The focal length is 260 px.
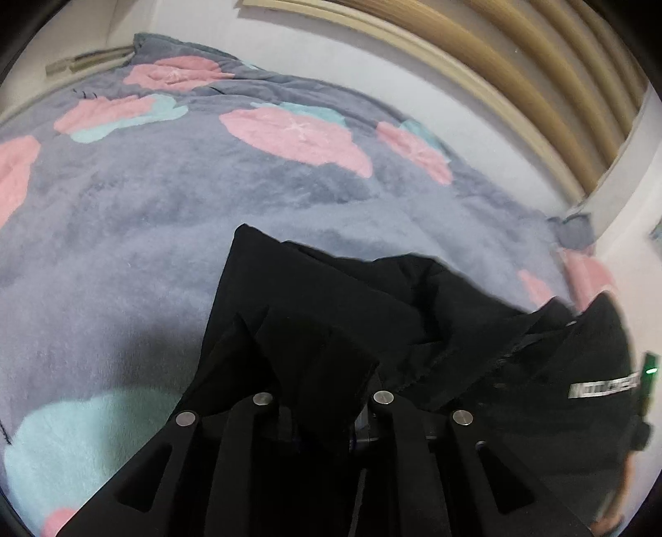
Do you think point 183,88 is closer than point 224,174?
No

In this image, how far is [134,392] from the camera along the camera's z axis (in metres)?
0.091

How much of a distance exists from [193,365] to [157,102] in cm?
44.6

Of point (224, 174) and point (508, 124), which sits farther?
point (508, 124)

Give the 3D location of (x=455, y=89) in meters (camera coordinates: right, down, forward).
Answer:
(0.358, -0.528, 0.484)

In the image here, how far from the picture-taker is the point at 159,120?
244 millimetres

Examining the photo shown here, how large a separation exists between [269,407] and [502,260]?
458mm

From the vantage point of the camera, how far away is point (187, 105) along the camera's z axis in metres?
0.300

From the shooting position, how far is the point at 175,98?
0.311 m

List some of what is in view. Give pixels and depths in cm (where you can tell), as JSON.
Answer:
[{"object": "grey fleece blanket", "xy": [166, 215], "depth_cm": 16.3}, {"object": "large black jacket", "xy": [372, 305]}]

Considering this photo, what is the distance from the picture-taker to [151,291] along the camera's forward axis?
12.7cm

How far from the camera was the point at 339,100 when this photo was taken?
49.2cm

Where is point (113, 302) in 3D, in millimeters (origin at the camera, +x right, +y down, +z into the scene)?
(-124, 13, 111)

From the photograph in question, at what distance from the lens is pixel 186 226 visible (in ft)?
0.544

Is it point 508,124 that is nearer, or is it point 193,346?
point 193,346

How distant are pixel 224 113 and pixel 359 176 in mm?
225

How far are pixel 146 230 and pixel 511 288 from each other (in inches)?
18.23

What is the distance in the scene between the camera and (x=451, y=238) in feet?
1.067
